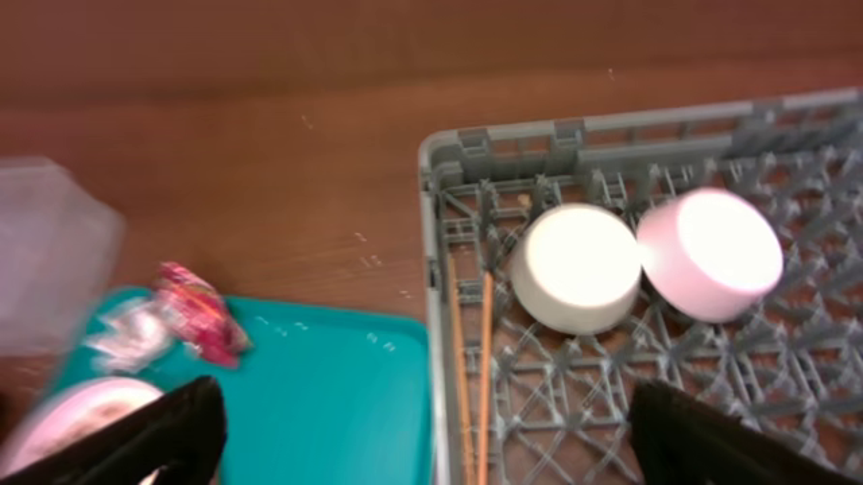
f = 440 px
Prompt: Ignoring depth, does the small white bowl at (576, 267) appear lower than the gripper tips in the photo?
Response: no

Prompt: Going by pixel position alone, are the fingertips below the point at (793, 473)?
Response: no

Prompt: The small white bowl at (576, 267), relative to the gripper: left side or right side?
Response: right

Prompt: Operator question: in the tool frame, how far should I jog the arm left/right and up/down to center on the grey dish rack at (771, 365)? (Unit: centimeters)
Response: right: 31.1 cm / down: 19.6 cm

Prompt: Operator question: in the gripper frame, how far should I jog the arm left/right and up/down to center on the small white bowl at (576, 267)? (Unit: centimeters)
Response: right: 12.4 cm / down: 10.3 cm

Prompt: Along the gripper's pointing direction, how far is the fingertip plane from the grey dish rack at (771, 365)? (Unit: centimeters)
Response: 24.2 cm

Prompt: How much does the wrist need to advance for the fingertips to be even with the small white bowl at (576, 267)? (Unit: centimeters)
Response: 25.7 cm

